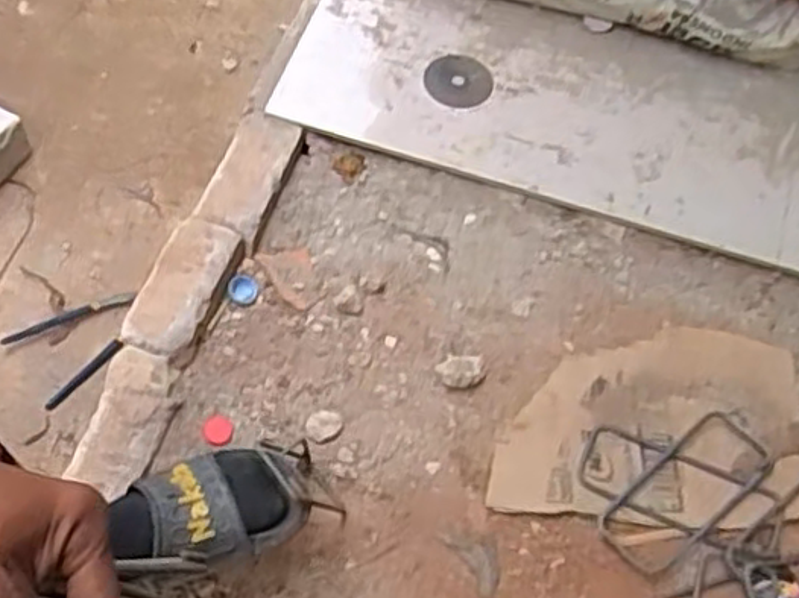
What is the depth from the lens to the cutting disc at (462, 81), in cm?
114.1
